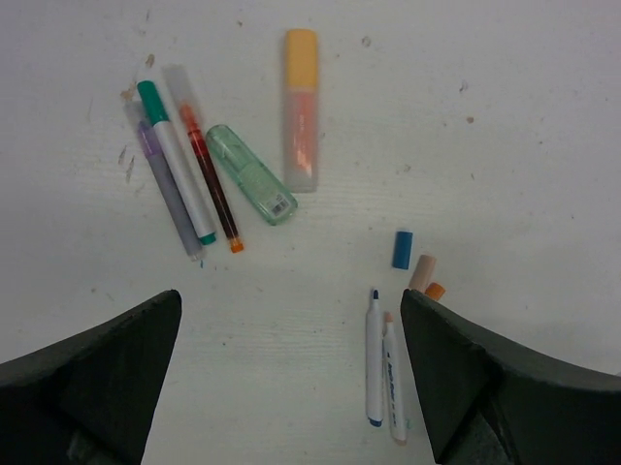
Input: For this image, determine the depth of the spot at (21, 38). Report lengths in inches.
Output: about 10.0 in
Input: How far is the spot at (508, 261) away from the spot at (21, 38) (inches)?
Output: about 16.0 in
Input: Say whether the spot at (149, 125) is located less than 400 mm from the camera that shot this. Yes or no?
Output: yes
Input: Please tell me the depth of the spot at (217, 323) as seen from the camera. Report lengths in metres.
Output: about 0.288 m
